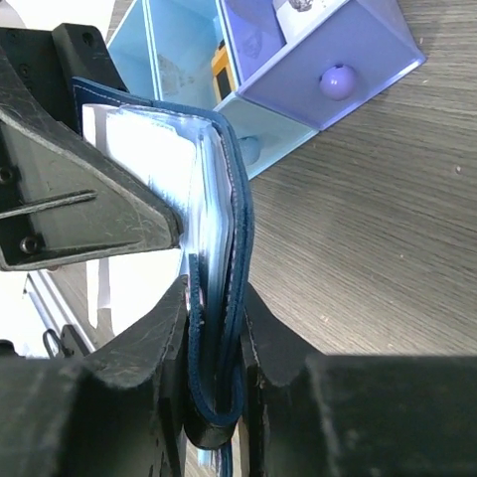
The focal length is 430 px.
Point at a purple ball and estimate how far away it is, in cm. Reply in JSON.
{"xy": [339, 77], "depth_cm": 22.8}
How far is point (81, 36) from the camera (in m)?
0.201
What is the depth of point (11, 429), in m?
0.031
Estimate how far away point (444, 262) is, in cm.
21.7
